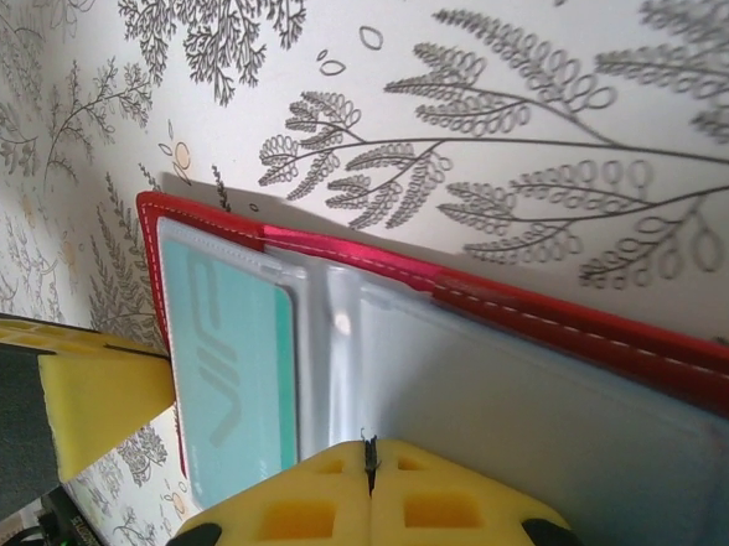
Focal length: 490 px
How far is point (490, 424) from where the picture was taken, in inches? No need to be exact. It's about 3 in away.
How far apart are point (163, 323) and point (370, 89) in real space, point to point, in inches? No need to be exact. Straight line: 4 in.
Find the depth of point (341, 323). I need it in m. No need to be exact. The depth is 0.10 m.
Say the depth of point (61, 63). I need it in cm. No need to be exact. It's 18 cm away.
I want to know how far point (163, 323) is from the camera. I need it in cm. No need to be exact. About 15 cm.
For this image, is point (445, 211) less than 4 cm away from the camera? no
